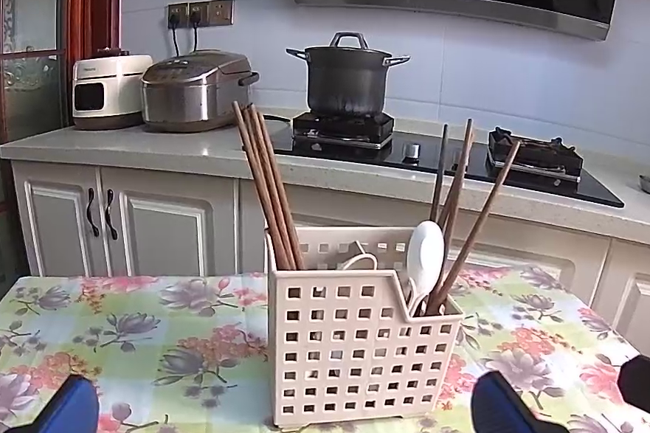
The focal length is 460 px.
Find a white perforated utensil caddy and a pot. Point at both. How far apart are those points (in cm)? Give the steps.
White perforated utensil caddy: pixel (350, 353), depth: about 32.7 cm
Pot: pixel (346, 77), depth: about 95.8 cm
Gap across the image: about 47.0 cm
Depth gap = 95.8 - 32.7 = 63.1 cm
Total distance = sqrt(gap across the image^2 + depth gap^2) = sqrt(47.0^2 + 63.1^2) = 78.7 cm
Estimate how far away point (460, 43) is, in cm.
113.7
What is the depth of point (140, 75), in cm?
122.2
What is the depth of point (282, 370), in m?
0.328
